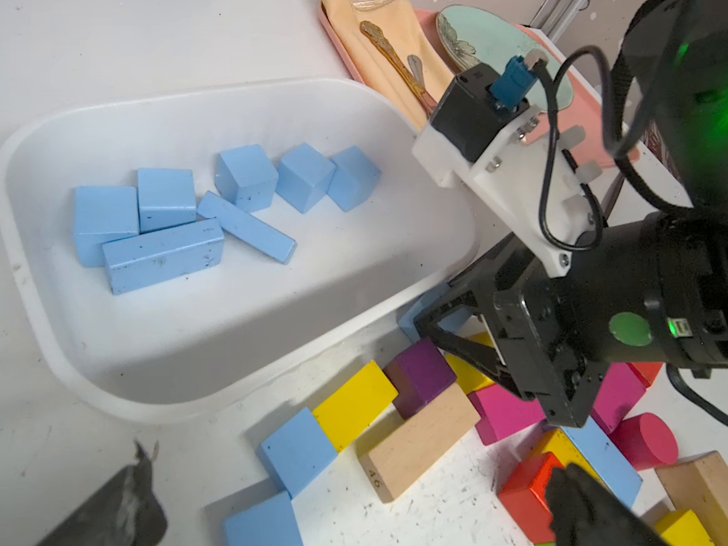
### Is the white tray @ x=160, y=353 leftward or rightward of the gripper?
Left

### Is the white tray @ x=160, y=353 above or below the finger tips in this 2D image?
Above

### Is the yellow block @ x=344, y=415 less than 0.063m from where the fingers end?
No

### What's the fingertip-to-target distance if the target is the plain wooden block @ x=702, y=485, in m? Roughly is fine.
Approx. 0.30m

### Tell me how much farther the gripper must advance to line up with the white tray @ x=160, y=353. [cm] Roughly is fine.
Approx. 11cm

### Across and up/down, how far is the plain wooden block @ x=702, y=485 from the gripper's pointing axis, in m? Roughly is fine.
Right: 0.23m, down: 0.16m

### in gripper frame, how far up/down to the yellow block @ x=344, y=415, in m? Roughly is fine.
Down: 0.09m

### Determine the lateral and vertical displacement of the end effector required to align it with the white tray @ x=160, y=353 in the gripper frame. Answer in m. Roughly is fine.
Left: 0.10m, down: 0.06m

